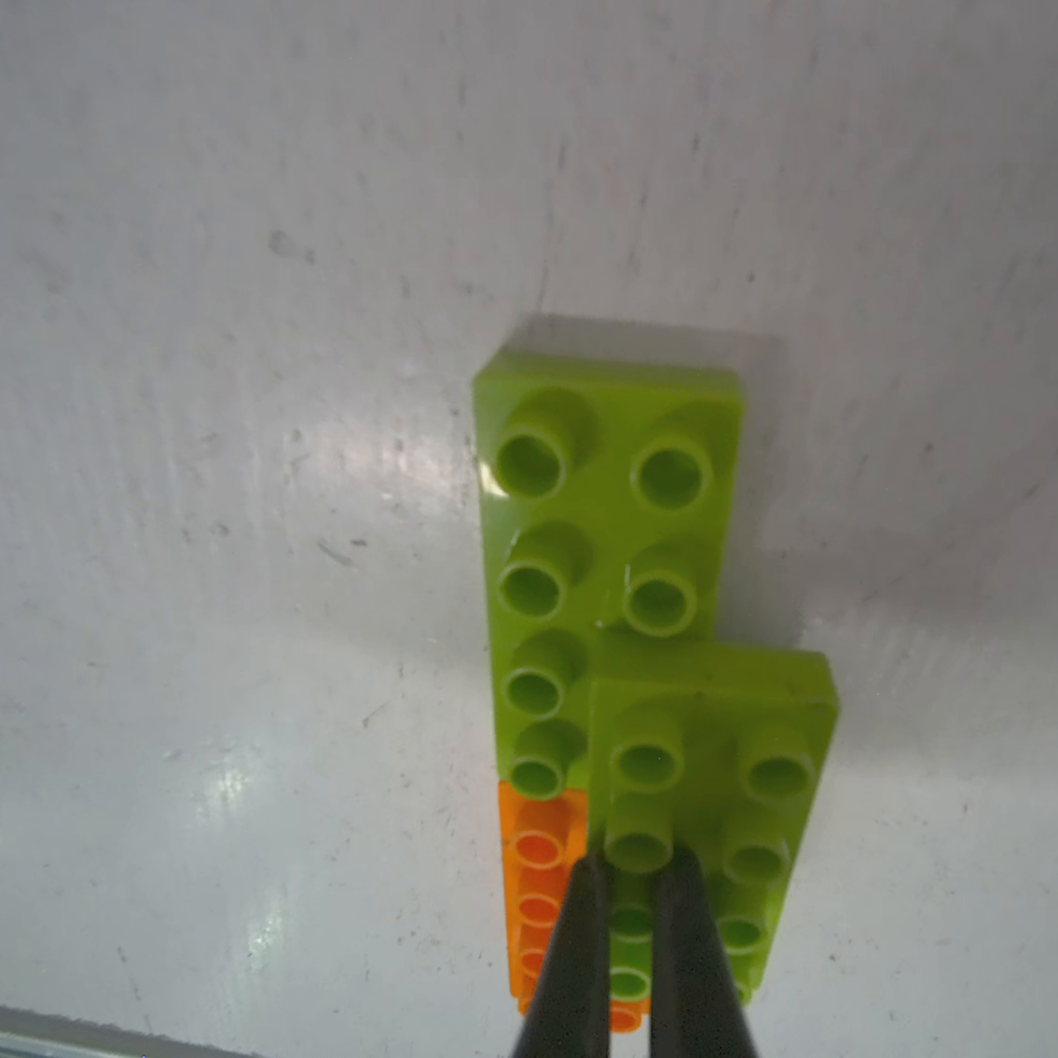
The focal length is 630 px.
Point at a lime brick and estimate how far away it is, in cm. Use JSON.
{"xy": [587, 482], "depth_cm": 7.8}
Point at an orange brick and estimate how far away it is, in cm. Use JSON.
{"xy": [534, 849], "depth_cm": 10.4}
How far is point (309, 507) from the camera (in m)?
0.087
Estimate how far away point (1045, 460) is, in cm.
7.7
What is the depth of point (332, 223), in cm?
7.0
